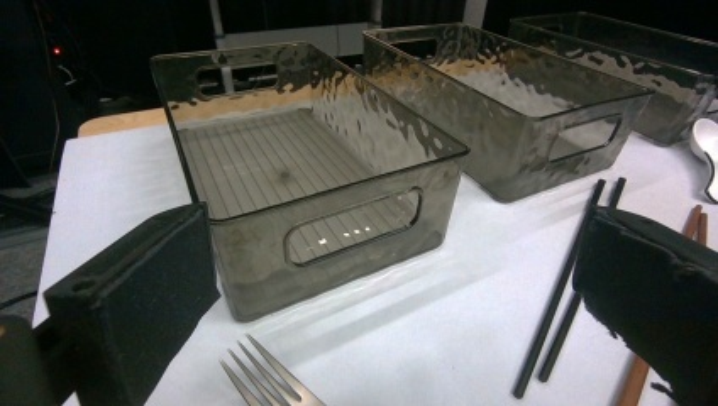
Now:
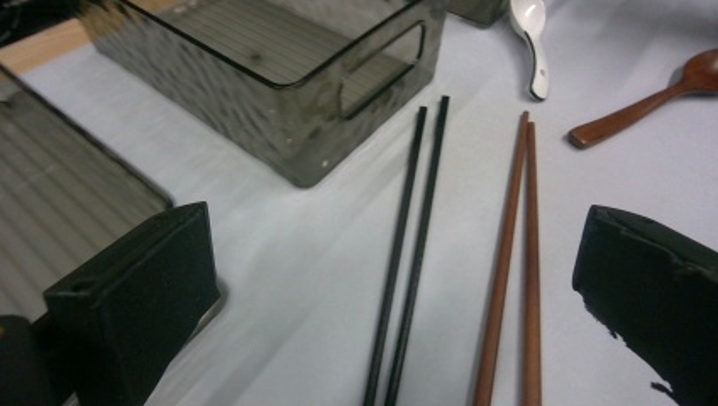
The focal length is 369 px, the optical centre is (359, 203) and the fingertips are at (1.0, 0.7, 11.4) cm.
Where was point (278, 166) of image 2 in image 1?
[490, 183]
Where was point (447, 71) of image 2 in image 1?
[625, 165]
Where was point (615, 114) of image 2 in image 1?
out of view
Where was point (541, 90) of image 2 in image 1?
[717, 194]
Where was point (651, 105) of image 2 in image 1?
out of view
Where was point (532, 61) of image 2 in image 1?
[710, 174]
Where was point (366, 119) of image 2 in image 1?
[558, 171]
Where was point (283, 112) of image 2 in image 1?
[518, 135]
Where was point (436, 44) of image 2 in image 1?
[623, 138]
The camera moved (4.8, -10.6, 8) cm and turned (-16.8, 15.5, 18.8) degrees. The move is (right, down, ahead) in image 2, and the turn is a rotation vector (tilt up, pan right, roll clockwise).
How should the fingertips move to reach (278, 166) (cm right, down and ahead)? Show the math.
Match in image 1: (490, 183)
Lens distortion: small
Corrected for the turn = (490, 183) rotated by (16.8, -15.5, -18.8) degrees = (360, 48)
Shift in y = 48 - 166 = -118 px
Pixels from centre = 48 - 203 = -155 px
Depth = (focal length · move down - pixels from centre · move ahead) / shift = (369 · (-10.6) - (-155) · 8) / (-118) = (-3911.4 - (-1240)) / (-118) = -2671.4 / (-118) = 22.6 cm
Right of the camera = (x - centre x) · depth / focal length = (278 - 359) · 22.6 / 369 = -5.0 cm
Down from the camera = (y - centre y) · depth / focal length = (166 - 203) · 22.6 / 369 = -2.3 cm
Offset = (right, down, depth) - fingertips = (-5.0, -2.3, 22.6) - (1.0, 0.7, 11.4) = (-6.0, -3.0, 11.2) cm
Between the fingers? no
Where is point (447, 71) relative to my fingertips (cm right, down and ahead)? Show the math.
Match in image 1: (625, 165)
Lens distortion: small
Corrected for the turn = (625, 165) rotated by (16.8, -15.5, -18.8) degrees = (473, -4)
Shift in y = -4 - 71 = -75 px
Pixels from centre = -4 - 203 = -207 px
Depth = (focal length · move down - pixels from centre · move ahead) / shift = (369 · (-10.6) - (-207) · 8) / (-75) = (-3911.4 - (-1656)) / (-75) = -2255.4 / (-75) = 30.1 cm
Right of the camera = (x - centre x) · depth / focal length = (447 - 359) · 30.1 / 369 = 7.2 cm
Down from the camera = (y - centre y) · depth / focal length = (71 - 203) · 30.1 / 369 = -10.8 cm
Offset = (right, down, depth) - fingertips = (7.2, -10.8, 30.1) - (1.0, 0.7, 11.4) = (6.2, -11.5, 18.7) cm
Between the fingers? no
